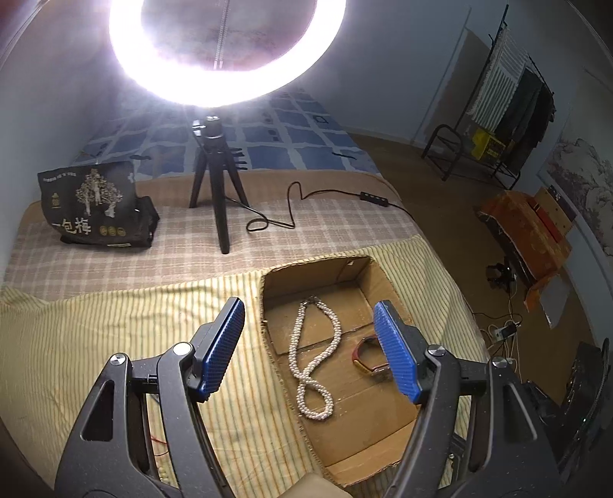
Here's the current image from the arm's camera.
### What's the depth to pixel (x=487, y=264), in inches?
Approximately 41.7 inches

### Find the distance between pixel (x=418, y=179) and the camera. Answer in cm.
Approximately 148.4 centimeters

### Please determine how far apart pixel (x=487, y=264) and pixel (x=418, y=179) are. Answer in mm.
Approximately 755 millimeters

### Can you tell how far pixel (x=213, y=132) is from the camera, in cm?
Approximately 27.2 centimeters

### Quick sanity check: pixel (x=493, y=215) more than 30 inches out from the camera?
Yes

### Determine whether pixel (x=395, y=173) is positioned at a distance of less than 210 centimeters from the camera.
Yes

